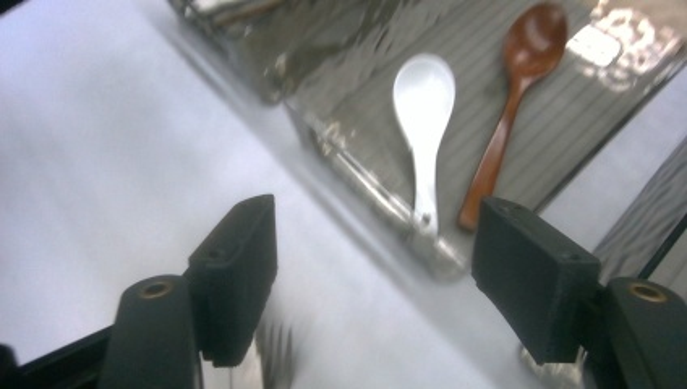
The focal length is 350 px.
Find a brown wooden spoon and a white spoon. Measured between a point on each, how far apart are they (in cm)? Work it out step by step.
Brown wooden spoon: at (519, 73), depth ≈ 24.5 cm
White spoon: at (422, 104), depth ≈ 24.4 cm
Difference in the image plane ≈ 7.2 cm
Depth difference = 24.5 - 24.4 = 0.1 cm
Distance = √(difference in the image plane² + depth difference²) = √(7.2² + 0.1²) = 7.2 cm
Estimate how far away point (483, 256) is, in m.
0.094
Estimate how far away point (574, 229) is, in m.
0.223
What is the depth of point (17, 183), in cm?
28.3
